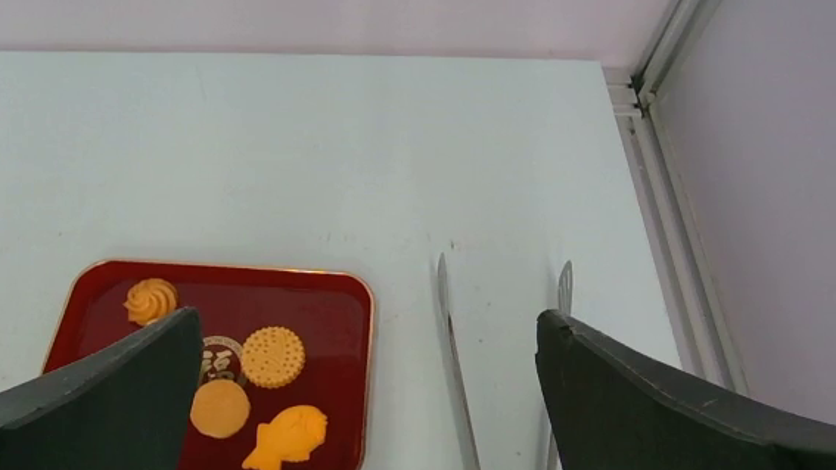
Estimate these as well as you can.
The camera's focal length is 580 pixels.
Seen from the camera, to align the gripper with the orange fish, should I move the orange fish right or left? Answer in JSON.
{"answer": "right"}
Holding the orange fish still, which way must the gripper be shifted, left or right as the camera sees it, to end up at the orange fish? Answer in JSON.
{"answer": "left"}
